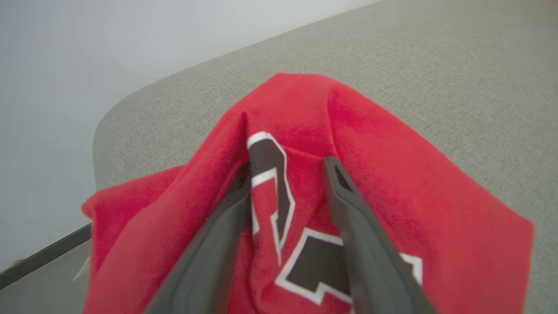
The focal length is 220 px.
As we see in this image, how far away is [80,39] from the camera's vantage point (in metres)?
0.293

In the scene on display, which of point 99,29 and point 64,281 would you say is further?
point 64,281

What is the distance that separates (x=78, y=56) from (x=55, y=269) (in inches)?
17.66

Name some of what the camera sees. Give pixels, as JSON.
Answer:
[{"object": "clothing", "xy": [392, 196]}]

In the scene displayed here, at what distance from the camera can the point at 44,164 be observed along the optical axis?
0.389 m

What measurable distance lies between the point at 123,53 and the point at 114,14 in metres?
0.059

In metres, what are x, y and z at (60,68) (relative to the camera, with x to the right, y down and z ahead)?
(-0.326, -0.129, 0.303)

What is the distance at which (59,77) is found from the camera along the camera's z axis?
31.1 centimetres

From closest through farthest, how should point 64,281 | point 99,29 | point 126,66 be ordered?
1. point 99,29
2. point 126,66
3. point 64,281

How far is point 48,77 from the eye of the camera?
0.302m

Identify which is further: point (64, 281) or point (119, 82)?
point (64, 281)

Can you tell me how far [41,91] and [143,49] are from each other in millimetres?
165

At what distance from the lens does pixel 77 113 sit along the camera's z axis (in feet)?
1.182

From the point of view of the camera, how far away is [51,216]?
0.475 meters

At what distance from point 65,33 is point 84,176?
307mm

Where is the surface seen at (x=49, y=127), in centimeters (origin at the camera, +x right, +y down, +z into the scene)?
(-39.6, -4.6, 35.0)

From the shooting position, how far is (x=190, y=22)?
34.6cm

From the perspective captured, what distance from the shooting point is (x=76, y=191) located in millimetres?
470
